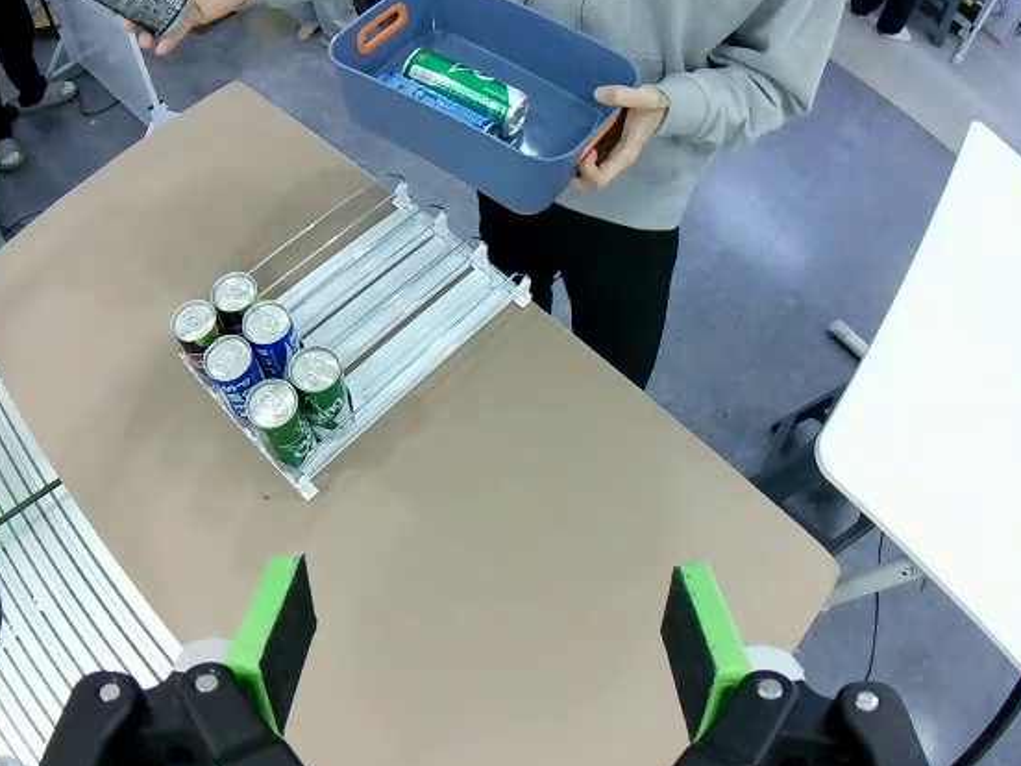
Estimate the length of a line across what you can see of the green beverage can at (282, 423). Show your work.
Real span ≈ 4.5 cm
Edges: (260, 435), (302, 414)
Apparent span = √((302 - 260)² + (435 - 414)²) = 47 px
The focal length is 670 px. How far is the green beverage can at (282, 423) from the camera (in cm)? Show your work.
Depth = focal length × real span / apparent span = 670 × 4.5 / 47 = 64.1 cm
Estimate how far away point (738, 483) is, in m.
0.764
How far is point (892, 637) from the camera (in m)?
1.527
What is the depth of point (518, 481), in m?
0.747
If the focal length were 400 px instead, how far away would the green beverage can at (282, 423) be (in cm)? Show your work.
Depth = focal length × real span / apparent span = 400 × 4.5 / 47 = 38.3 cm
